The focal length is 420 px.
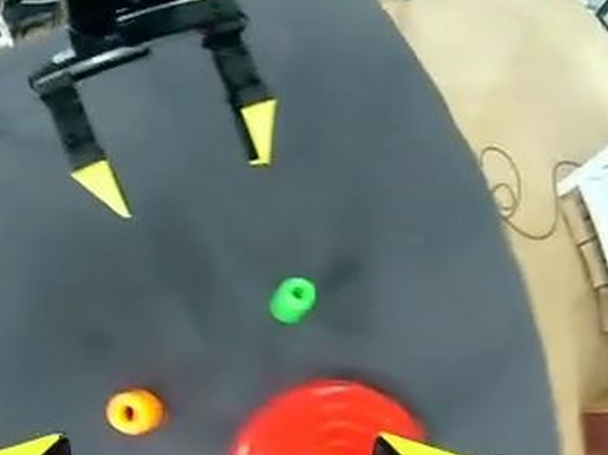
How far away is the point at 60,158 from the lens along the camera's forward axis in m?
0.359

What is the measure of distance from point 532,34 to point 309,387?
229.6 cm

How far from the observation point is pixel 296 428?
0.287 m

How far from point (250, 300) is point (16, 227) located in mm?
236

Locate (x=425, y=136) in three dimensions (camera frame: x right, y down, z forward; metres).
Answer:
(0.132, -0.100, 0.430)

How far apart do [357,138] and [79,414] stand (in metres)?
0.363

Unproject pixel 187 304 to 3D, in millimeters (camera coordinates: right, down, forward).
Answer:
(-95, 63, 330)

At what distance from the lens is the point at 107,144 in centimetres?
37.1

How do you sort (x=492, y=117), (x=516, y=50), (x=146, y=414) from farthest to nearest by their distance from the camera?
(x=516, y=50) > (x=492, y=117) > (x=146, y=414)

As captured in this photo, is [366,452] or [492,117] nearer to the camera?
[366,452]

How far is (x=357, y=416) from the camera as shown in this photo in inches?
11.75

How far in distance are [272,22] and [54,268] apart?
14.38 inches

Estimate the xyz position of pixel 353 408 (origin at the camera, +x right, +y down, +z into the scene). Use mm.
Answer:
(42, 138, 301)

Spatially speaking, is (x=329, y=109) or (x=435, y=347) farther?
(x=329, y=109)

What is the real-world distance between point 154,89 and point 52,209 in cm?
16.2

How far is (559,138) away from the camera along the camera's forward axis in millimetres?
1566

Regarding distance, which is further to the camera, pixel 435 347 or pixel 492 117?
pixel 492 117

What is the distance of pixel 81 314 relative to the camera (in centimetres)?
31.2

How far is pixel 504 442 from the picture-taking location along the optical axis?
0.329m

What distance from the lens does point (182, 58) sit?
1.380 feet

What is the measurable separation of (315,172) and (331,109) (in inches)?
3.12

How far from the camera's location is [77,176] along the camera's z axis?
20.1cm

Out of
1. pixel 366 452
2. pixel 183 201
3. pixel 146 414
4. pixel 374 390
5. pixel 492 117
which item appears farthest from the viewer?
pixel 492 117
